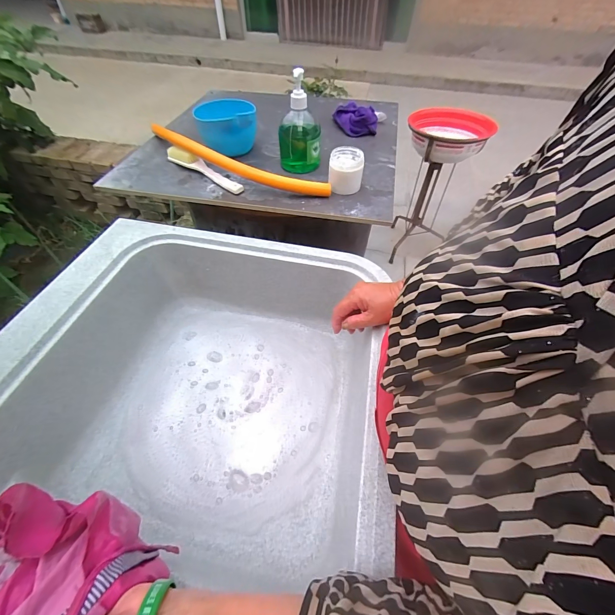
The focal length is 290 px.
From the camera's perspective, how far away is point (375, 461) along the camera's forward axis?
1.055 ft

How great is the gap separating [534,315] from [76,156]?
2229 mm

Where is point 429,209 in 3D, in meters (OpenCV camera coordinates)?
(0.717, -0.577, 1.710)

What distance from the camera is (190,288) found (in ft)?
2.082

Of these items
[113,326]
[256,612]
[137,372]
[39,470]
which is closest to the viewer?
[256,612]

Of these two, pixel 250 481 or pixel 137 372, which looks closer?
pixel 250 481

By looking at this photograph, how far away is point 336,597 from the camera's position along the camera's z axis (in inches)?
8.65

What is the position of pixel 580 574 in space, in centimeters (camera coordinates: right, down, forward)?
(10.3, 10.0, 10.9)

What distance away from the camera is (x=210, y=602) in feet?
0.702

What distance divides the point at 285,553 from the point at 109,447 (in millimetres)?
337

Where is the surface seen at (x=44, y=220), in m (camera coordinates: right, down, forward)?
(-1.740, -0.572, 1.925)

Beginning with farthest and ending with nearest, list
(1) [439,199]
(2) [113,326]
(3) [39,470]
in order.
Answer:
(1) [439,199]
(2) [113,326]
(3) [39,470]

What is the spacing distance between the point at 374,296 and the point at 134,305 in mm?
461

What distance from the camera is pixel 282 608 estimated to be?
217mm

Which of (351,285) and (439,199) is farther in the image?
(439,199)

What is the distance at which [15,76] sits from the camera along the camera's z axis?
1.501 metres

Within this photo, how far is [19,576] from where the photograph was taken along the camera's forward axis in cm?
22.7

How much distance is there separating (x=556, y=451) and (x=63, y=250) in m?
2.247

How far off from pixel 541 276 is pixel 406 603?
10.59 inches

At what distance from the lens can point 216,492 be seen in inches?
17.98

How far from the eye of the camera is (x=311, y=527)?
42.7cm

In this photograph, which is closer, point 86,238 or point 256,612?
point 256,612

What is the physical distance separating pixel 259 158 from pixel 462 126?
136.9cm
